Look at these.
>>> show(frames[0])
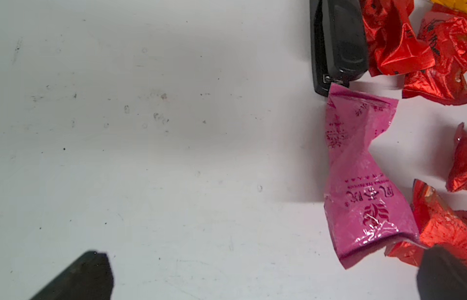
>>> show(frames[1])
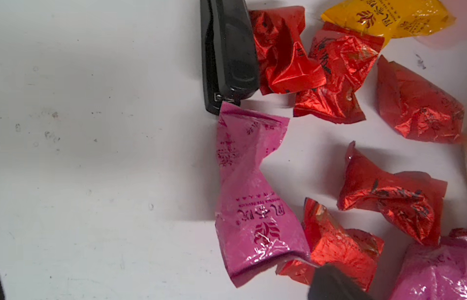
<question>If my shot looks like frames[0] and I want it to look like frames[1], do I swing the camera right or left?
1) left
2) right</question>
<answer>2</answer>
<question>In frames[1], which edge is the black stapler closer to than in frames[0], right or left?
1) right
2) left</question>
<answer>2</answer>
